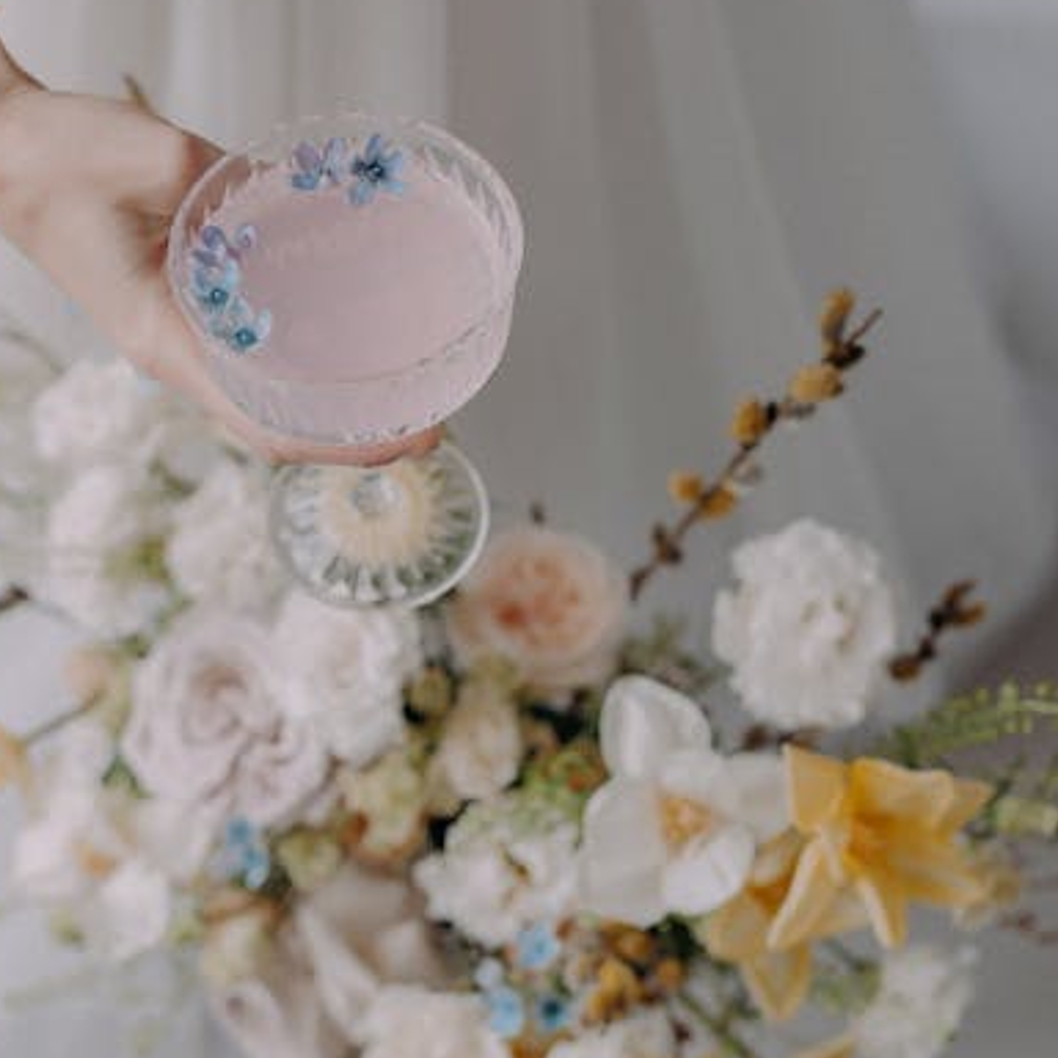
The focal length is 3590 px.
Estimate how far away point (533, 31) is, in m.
1.134
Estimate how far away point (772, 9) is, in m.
1.221
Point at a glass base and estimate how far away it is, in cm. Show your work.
Position in the image: (381, 527)
Opposite edges: (276, 535), (489, 519)
Apparent size = √((489 − 276)² + (535 − 519)²) = 214 px
Actual size ≈ 6.5 cm
Distance from the camera = focal length × actual size ÷ apparent size = 3590 × 6.5 ÷ 214 = 109.0 cm
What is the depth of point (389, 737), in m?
1.067
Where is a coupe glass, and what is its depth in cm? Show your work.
Position in the image: (359, 332)
Opposite edges: (326, 117), (392, 602)
Apparent size = √((392 − 326)² + (602 − 117)²) = 489 px
Actual size ≈ 12.9 cm
Distance from the camera = focal length × actual size ÷ apparent size = 3590 × 12.9 ÷ 489 = 94.7 cm
